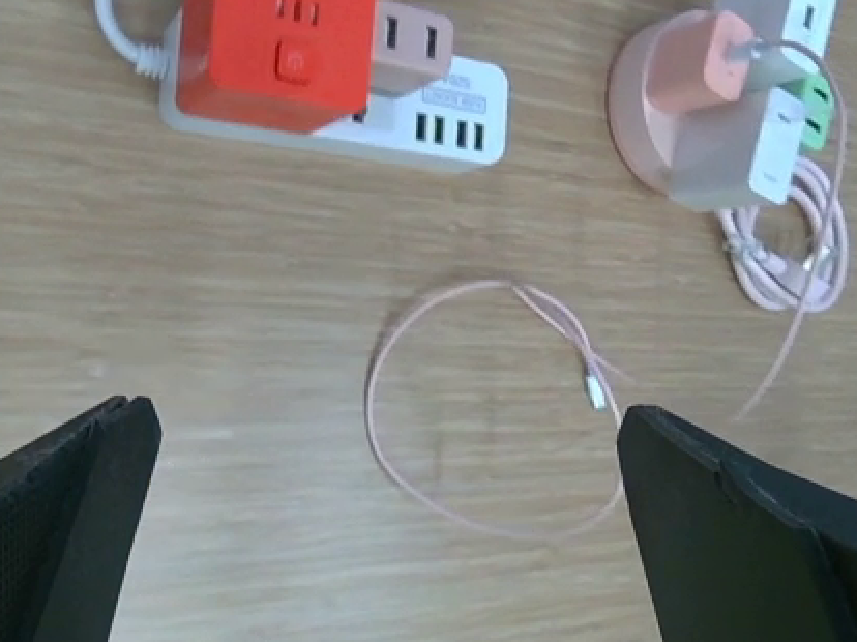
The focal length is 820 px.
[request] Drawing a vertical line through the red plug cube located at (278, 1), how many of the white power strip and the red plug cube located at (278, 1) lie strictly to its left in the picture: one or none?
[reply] none
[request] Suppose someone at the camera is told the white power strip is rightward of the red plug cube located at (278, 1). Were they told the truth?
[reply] yes
